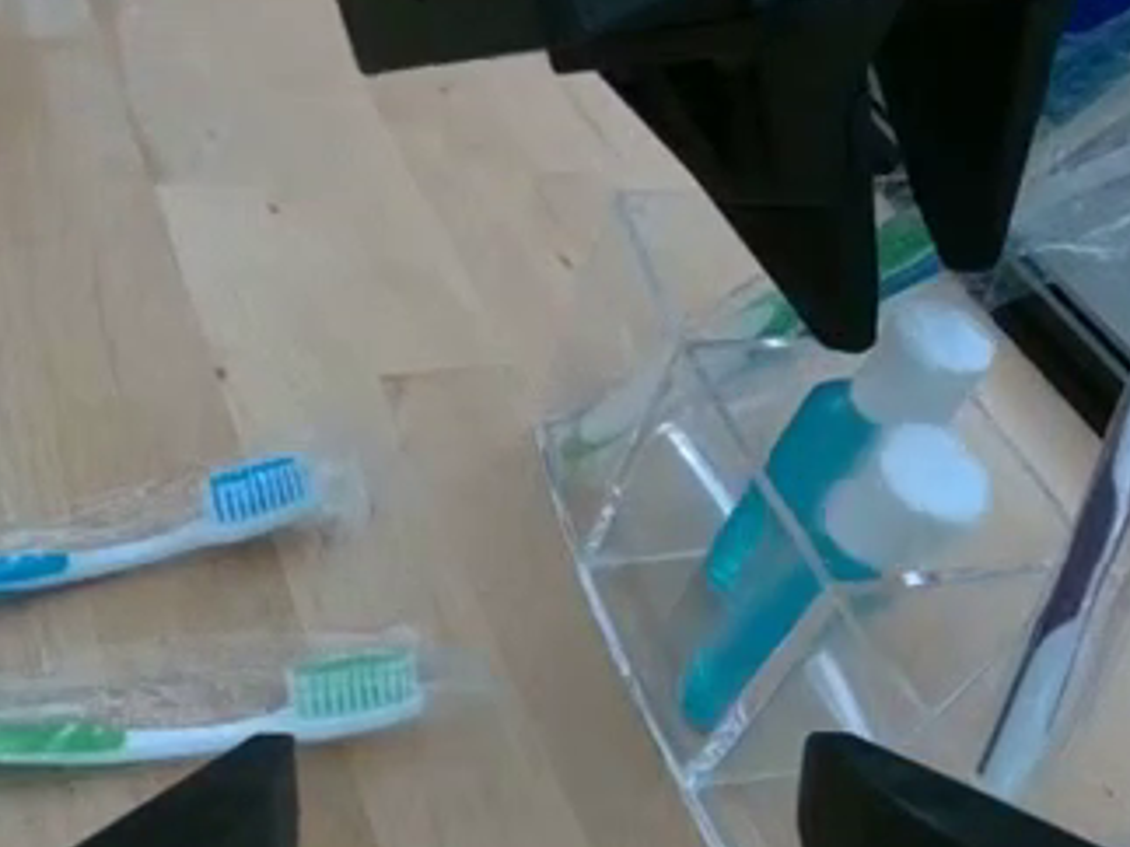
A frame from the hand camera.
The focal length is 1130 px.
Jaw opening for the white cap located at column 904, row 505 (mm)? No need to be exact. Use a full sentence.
A grasp on the white cap located at column 904, row 505 requires a jaw opening of about 29 millimetres.

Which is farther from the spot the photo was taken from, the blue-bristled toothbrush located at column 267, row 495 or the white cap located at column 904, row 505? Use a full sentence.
Given the blue-bristled toothbrush located at column 267, row 495 and the white cap located at column 904, row 505, the farther one from the lens is the blue-bristled toothbrush.

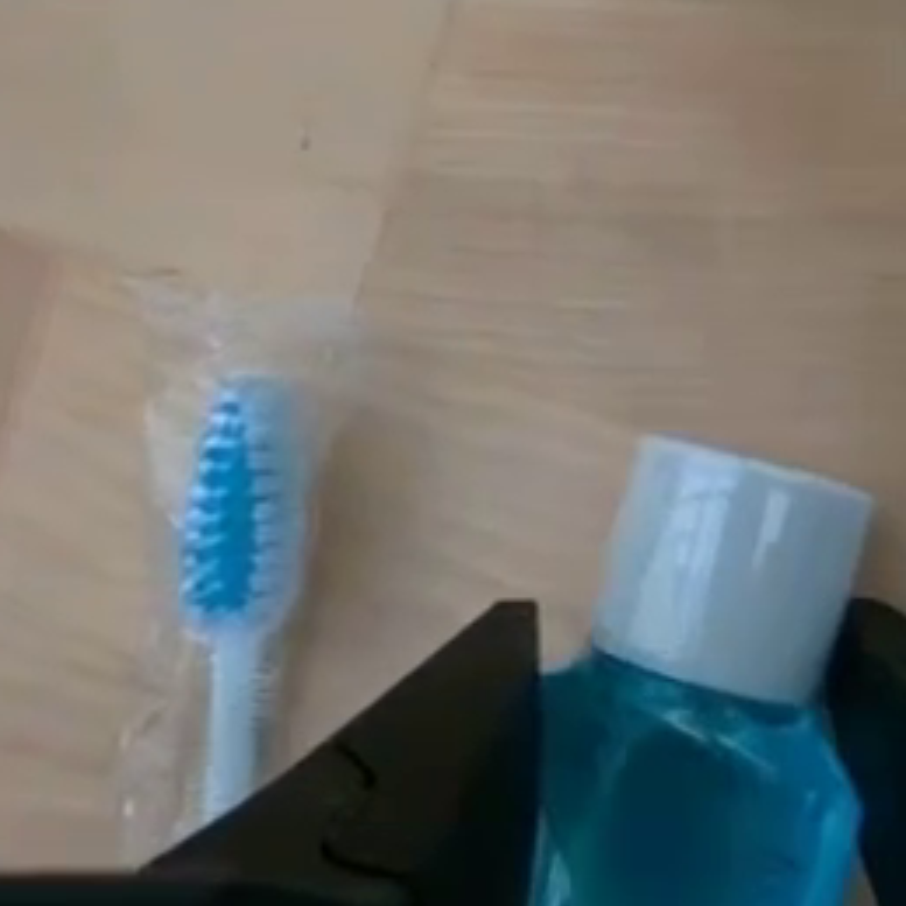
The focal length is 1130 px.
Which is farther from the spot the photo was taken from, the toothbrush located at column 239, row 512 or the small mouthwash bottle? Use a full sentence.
Given the toothbrush located at column 239, row 512 and the small mouthwash bottle, the farther one from the lens is the toothbrush.

